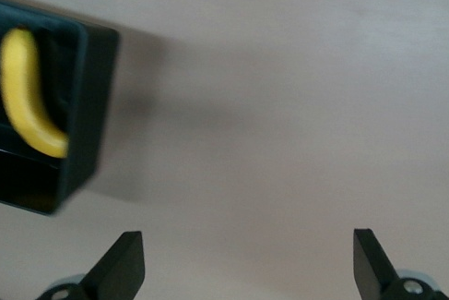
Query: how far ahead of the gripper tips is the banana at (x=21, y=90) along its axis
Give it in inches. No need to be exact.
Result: Close to 12 inches.
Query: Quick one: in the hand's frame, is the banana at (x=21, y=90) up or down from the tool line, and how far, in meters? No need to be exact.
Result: It's 0.05 meters up.
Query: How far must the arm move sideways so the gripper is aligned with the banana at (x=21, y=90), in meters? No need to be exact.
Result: Something like 0.32 meters to the left.
